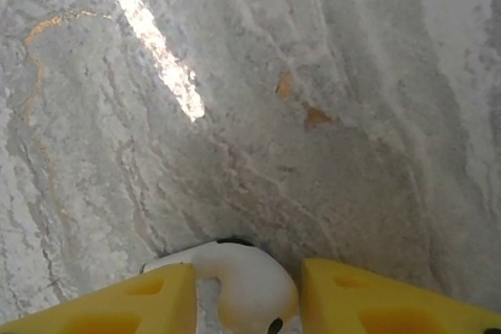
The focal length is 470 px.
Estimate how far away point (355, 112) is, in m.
0.081
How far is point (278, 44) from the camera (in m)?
0.081
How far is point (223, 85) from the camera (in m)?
0.086
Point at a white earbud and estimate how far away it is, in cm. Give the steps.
Position in the image: (258, 291)
Opposite edges: (188, 249), (288, 328)
Span in the image = √((288 − 188)² + (328 − 249)²) = 127 px
Physical span ≈ 2.5 cm
Depth = focal length × physical span ÷ span in the image = 470 × 2.5 ÷ 127 = 9.3 cm
